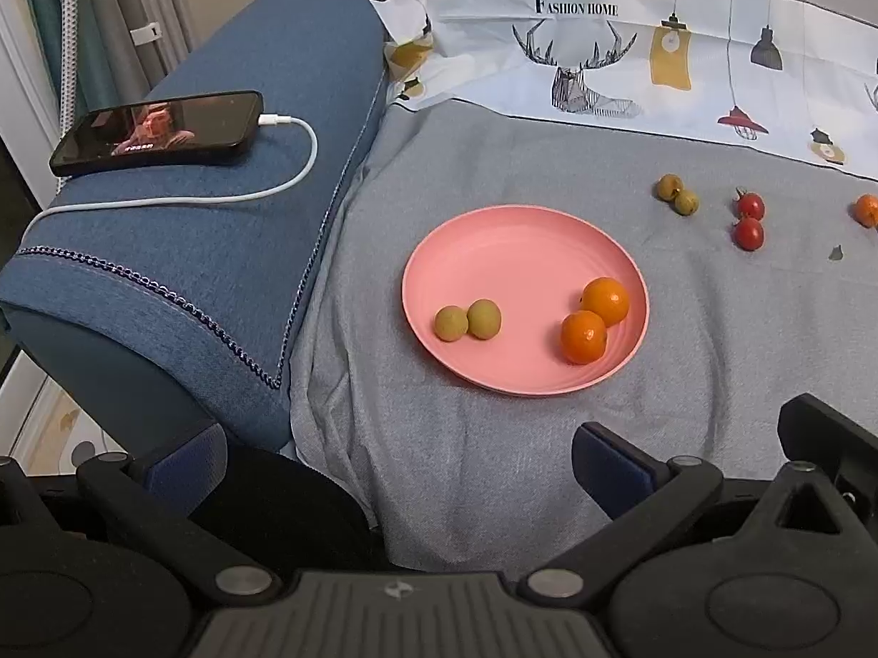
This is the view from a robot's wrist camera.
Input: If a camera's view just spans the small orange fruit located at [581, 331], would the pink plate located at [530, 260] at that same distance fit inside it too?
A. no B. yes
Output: A
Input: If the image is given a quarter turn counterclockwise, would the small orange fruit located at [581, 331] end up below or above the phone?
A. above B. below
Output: A
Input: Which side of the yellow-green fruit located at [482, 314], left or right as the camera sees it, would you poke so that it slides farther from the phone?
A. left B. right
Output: A
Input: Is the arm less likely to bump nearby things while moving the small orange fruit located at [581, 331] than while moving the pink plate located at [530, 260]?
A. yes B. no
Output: A
